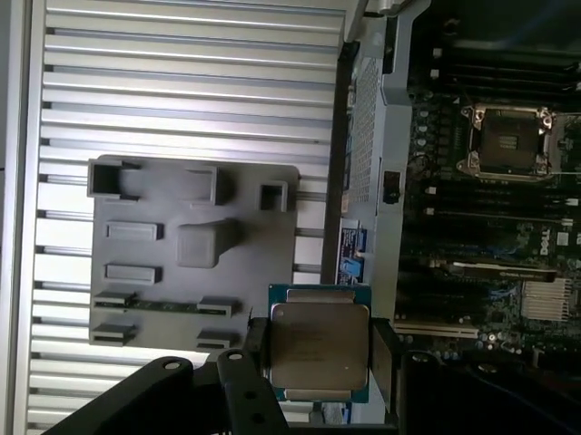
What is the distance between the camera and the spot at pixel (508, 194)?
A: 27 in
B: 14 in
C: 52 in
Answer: B: 14 in
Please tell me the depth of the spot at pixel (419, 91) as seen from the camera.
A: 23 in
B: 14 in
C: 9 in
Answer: B: 14 in
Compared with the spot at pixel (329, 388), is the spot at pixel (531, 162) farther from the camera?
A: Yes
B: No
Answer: A: Yes
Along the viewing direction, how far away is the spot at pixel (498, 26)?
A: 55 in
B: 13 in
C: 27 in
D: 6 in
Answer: B: 13 in
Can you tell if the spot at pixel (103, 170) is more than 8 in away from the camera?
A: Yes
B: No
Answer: A: Yes
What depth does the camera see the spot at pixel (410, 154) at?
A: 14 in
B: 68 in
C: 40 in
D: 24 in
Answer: A: 14 in
